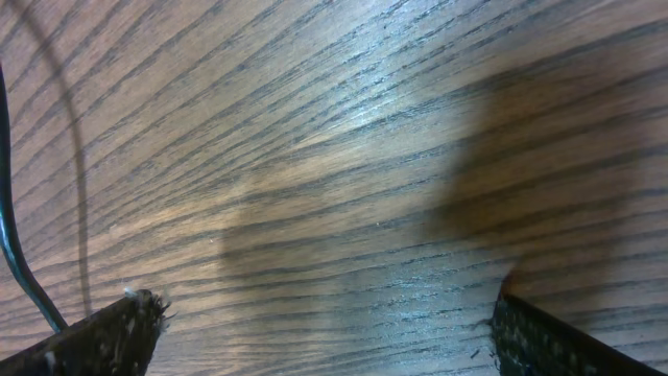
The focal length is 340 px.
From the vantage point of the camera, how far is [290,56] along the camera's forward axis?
0.09 meters

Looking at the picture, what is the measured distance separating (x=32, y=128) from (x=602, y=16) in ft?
0.63

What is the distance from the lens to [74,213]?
5.68 inches

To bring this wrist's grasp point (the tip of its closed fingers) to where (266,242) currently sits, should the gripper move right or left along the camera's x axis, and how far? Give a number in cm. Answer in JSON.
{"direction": "left", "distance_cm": 2.2}

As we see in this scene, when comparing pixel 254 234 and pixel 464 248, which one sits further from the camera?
pixel 254 234

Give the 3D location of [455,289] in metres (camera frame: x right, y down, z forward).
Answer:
(0.036, 0.030, 0.099)

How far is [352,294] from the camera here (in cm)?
11.1

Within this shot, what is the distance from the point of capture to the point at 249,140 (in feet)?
0.35

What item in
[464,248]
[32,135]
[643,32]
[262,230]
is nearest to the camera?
[643,32]

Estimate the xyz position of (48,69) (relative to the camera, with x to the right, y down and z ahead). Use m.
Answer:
(-0.105, -0.043, 0.124)

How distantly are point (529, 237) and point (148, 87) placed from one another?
125 mm

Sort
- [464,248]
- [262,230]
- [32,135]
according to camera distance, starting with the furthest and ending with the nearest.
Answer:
[32,135] > [262,230] > [464,248]

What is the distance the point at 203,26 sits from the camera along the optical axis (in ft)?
0.33

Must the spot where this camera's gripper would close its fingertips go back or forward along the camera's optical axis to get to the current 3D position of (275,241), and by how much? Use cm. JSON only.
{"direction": "forward", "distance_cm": 2.0}

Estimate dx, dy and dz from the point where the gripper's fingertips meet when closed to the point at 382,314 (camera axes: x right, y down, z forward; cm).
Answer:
(1.7, 0.7, 1.5)

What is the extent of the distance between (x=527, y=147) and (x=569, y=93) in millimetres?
14

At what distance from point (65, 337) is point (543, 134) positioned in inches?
4.36

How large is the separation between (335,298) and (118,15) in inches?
4.58

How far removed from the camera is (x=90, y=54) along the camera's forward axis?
0.382 ft

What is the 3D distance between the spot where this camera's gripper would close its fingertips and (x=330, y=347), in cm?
3.4

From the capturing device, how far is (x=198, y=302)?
13.5 centimetres

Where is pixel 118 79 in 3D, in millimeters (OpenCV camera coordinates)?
(-73, -37, 116)

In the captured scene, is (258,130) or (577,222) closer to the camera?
(577,222)

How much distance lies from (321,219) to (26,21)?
12.8 cm

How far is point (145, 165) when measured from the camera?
12.3cm

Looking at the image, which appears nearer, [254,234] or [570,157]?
[570,157]

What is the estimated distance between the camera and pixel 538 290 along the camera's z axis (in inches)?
3.58
